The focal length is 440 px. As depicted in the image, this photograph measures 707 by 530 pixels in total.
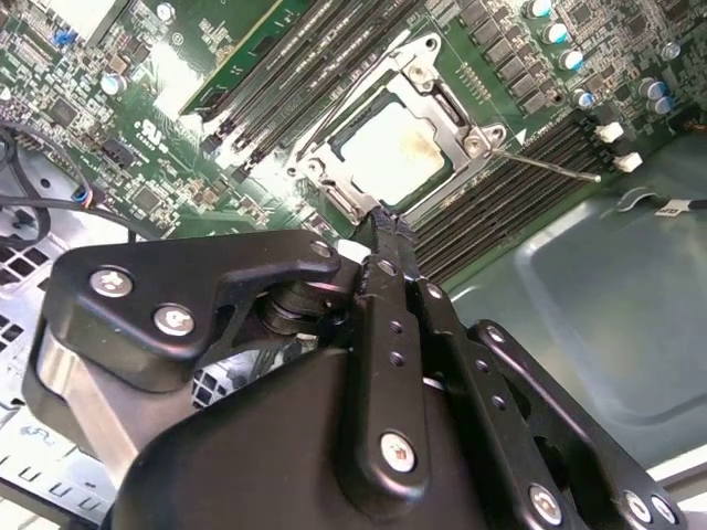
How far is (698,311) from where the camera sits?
16.0 centimetres

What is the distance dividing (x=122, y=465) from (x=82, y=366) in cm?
1.6

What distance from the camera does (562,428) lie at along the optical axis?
0.096 metres

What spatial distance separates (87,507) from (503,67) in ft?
1.095

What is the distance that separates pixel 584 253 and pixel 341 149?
0.134m

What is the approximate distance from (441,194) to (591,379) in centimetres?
11.6

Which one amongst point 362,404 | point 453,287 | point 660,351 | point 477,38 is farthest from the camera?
point 453,287

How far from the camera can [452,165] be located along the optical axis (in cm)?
22.8

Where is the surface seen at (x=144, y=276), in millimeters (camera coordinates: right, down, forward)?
(-35, 2, 74)

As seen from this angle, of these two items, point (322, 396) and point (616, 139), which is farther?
point (616, 139)

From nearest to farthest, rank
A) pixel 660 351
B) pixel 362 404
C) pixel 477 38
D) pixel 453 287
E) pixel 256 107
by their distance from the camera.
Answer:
pixel 362 404 → pixel 660 351 → pixel 477 38 → pixel 256 107 → pixel 453 287

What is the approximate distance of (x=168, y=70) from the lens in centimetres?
21.3

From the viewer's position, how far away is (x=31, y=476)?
246mm

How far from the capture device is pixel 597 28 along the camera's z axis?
0.199 meters

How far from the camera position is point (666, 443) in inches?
5.25

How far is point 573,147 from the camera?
0.730ft

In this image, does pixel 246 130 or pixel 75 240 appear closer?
pixel 246 130

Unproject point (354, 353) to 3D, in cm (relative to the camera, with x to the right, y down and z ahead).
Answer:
(0.1, 1.7, 8.4)

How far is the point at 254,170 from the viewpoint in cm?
23.7

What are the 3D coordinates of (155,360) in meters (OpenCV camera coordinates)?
(-0.029, 0.014, 0.064)

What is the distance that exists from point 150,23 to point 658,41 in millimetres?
237

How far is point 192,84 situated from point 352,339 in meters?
0.182

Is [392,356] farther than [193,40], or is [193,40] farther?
[193,40]
